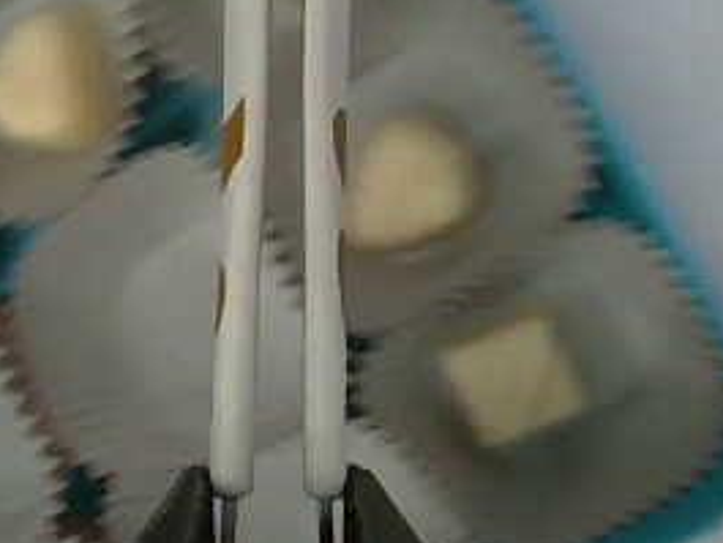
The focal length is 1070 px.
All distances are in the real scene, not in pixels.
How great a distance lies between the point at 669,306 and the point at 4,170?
145 millimetres

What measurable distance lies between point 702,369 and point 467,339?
0.049m

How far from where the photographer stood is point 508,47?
0.213 meters

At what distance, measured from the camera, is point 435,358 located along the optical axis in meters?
0.236

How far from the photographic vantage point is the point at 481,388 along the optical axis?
0.233 meters

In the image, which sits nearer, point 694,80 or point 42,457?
point 42,457

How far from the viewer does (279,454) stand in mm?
244

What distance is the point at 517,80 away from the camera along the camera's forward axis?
0.216m

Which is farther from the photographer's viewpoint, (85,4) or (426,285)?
(85,4)

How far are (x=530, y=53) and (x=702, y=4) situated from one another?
1.99 inches

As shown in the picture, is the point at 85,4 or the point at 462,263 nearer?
the point at 462,263

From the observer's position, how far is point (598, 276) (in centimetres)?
24.1

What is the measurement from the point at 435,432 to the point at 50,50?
0.384ft

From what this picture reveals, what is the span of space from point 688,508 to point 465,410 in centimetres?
5.2

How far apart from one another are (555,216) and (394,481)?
0.209 feet

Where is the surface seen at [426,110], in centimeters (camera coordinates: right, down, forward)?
(1.4, -3.5, 23.9)

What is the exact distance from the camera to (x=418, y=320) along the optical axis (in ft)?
0.721

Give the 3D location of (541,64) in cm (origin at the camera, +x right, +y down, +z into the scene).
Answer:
(3.4, -4.0, 21.1)

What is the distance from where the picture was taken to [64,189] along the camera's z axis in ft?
0.745

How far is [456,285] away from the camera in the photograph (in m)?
0.218

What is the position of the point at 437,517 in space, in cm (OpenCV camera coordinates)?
(1.6, 5.2, 22.5)
